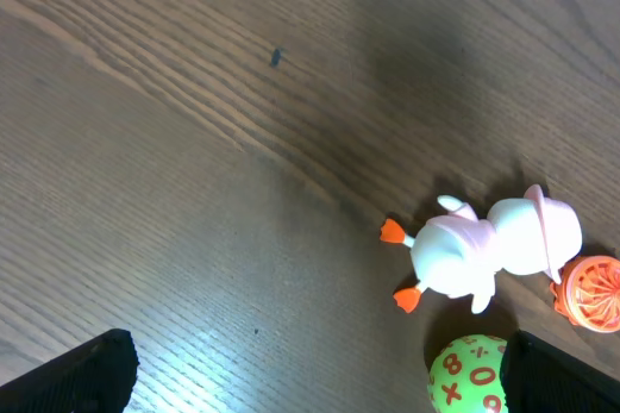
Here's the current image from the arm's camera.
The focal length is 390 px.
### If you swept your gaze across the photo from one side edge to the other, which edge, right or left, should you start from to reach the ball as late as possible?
Left.

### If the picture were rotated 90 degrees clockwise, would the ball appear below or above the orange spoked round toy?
Above.

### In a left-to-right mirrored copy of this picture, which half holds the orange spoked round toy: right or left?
Left.

